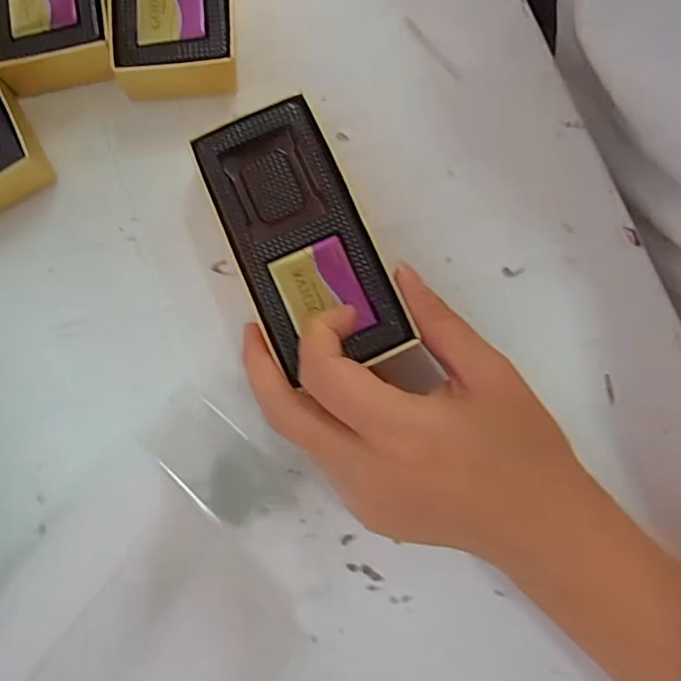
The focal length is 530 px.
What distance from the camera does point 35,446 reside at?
228 mm

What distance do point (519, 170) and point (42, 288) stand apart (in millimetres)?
232

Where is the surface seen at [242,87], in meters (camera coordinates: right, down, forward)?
(-0.048, -0.125, 0.241)

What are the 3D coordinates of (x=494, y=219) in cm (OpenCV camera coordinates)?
(6.8, -5.8, 25.7)

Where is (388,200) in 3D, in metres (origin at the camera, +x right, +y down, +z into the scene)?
(0.021, -0.067, 0.251)

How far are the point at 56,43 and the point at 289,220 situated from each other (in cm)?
13.4

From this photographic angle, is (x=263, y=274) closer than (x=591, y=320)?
Yes

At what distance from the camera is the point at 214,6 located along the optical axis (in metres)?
0.210

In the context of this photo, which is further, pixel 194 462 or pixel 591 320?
pixel 591 320

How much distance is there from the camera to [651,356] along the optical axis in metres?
0.265

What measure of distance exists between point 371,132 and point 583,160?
0.322ft

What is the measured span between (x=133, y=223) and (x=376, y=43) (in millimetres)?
149

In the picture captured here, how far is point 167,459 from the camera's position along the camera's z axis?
0.234 m

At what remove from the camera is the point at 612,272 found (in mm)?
262

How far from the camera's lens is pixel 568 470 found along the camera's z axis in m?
0.215

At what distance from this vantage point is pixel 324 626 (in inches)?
9.61

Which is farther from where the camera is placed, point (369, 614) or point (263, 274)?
point (369, 614)

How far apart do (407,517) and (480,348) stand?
2.70 inches

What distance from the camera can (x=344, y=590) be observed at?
24.5 centimetres

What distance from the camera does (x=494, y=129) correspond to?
0.257m

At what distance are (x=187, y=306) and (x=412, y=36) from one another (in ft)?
0.568
